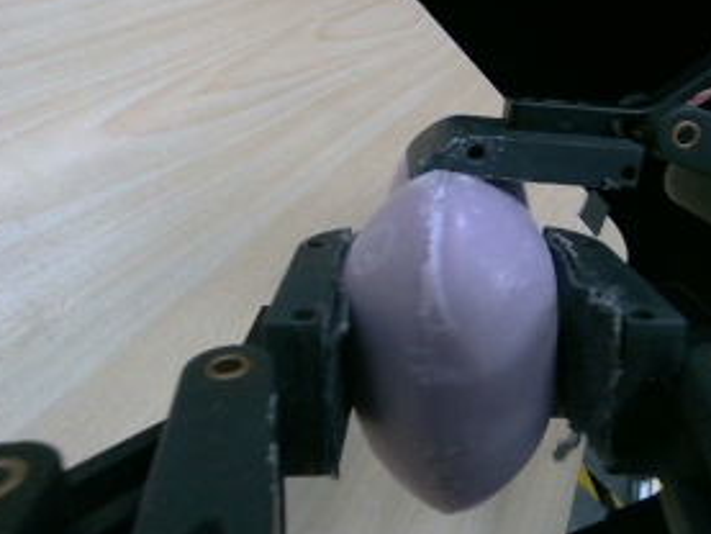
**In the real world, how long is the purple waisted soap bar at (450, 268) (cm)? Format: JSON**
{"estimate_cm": 4.9}

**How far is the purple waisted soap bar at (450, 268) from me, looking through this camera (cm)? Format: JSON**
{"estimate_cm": 7.3}

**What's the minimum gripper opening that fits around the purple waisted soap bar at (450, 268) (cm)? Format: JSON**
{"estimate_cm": 2.8}

